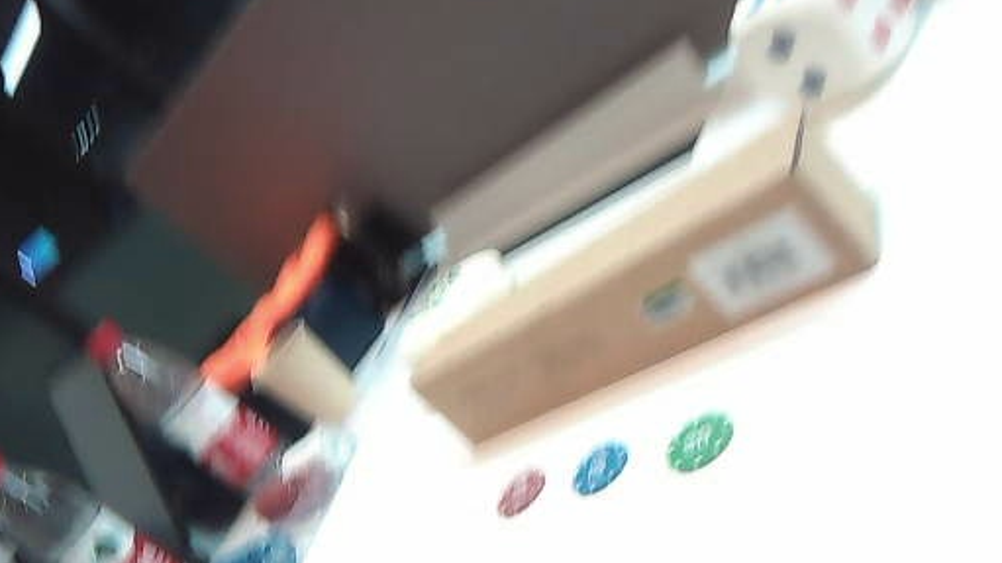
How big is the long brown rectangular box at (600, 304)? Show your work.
Physical size ≈ 28.6 cm
Edge pixels: (423, 393), (849, 180)
Apparent size = sqrt((849 - 423)^2 + (393 - 180)^2) = 476 px
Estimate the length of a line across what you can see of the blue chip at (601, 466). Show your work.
Physical size ≈ 3.5 cm
Edge pixels: (577, 491), (623, 445)
Apparent size = sqrt((623 - 577)^2 + (491 - 445)^2) = 65 px
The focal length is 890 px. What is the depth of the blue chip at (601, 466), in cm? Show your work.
Depth = focal length * physical size / apparent size = 890 * 3.5 / 65 = 47.9 cm
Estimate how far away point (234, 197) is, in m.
1.14
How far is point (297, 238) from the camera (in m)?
1.17
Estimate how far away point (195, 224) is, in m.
1.22
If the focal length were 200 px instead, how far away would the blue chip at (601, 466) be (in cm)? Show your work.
Depth = focal length * physical size / apparent size = 200 * 3.5 / 65 = 10.8 cm
